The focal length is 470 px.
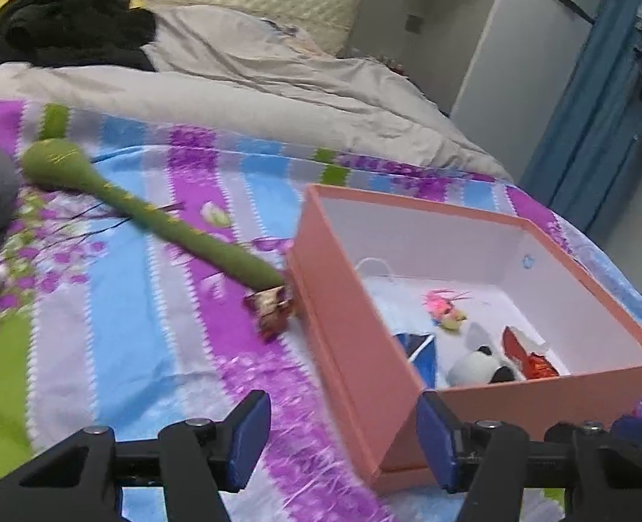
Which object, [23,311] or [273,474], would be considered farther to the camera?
[23,311]

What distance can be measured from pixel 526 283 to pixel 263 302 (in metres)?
0.381

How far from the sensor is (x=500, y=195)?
36.66 inches

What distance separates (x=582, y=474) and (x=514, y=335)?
47.2 cm

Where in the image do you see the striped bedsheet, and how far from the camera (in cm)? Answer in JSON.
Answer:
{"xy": [110, 351], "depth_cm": 38.9}

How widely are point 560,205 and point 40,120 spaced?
8.006 feet

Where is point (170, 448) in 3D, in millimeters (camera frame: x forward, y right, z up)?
(86, -31, -38)

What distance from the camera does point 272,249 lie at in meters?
0.598

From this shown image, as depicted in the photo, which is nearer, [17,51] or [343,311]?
[343,311]

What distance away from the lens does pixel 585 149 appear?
2.170 metres

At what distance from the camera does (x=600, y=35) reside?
1.999 m

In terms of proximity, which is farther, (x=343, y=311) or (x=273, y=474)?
(x=343, y=311)

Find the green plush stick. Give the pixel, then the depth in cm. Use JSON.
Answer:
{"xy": [172, 221], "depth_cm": 55.6}

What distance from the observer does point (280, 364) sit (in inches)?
17.35

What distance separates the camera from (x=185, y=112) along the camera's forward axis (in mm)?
744

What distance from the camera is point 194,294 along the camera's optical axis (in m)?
0.496

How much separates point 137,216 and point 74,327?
202 millimetres

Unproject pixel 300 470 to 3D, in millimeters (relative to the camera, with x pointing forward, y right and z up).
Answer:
(335, -17, -162)

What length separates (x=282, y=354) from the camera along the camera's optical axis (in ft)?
1.498
